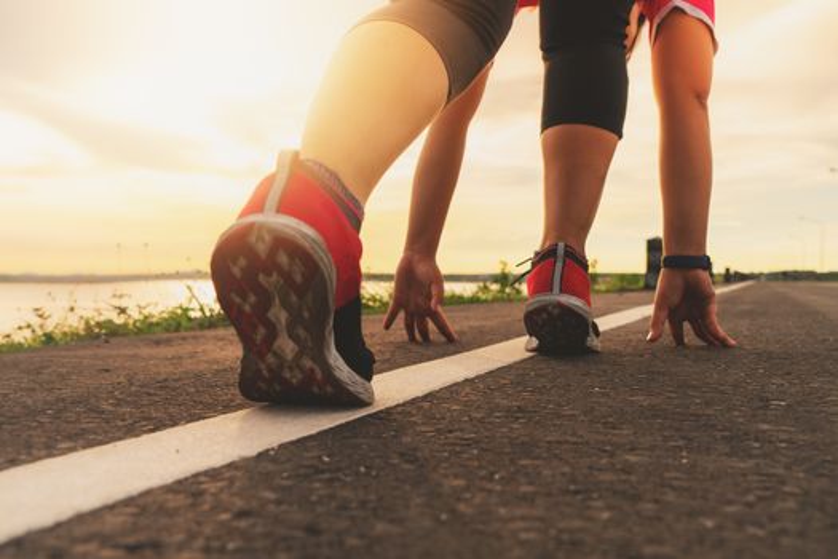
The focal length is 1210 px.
The actual distance between the black fitness tracker band at 687,262 and the red and black running shoe at 297,289 is close to 0.70 m.
